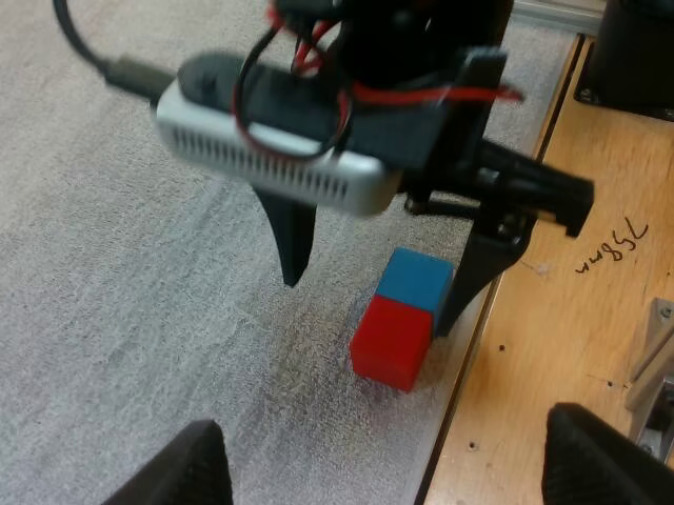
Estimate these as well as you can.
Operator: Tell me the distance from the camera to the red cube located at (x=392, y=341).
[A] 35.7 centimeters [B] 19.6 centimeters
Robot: A
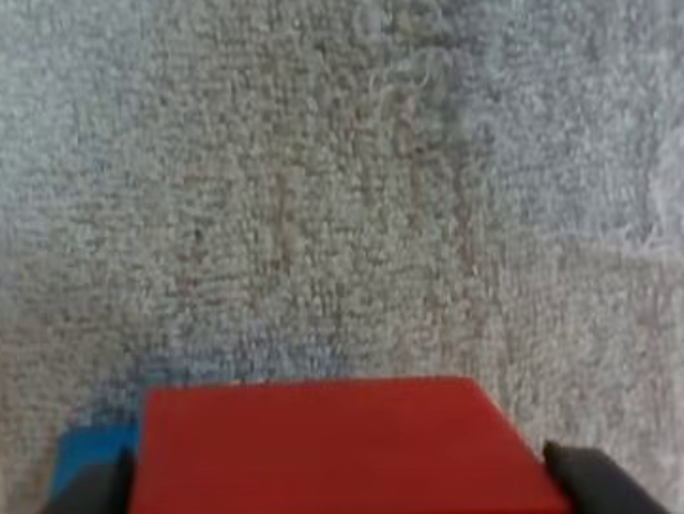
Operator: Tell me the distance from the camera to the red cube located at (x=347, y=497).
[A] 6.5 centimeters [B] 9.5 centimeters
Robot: B
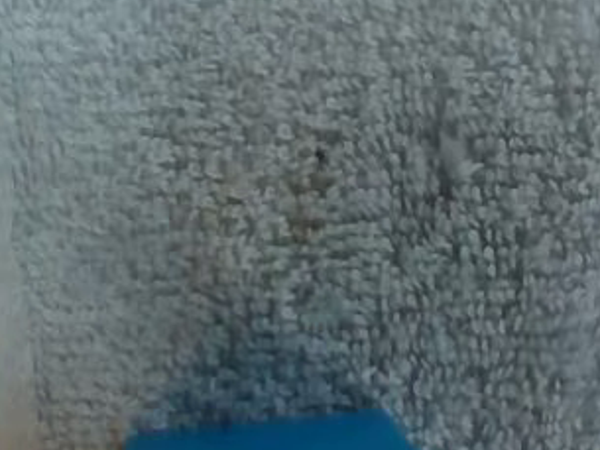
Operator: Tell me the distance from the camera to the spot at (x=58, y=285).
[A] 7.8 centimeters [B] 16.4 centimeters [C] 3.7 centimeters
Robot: B
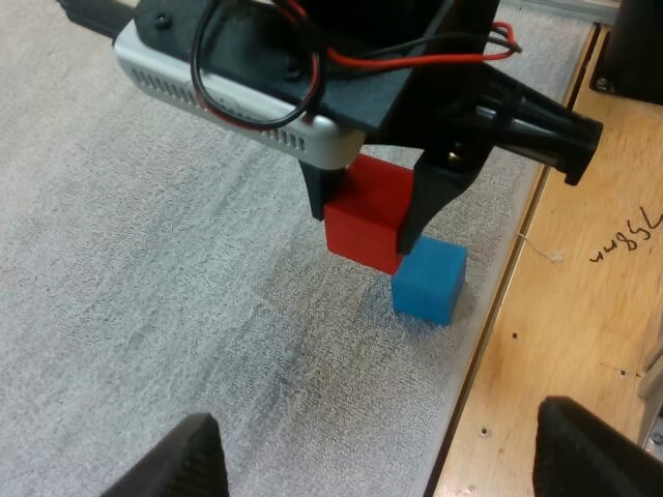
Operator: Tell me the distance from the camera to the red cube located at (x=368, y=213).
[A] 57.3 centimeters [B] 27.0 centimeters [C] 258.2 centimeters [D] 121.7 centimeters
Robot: B
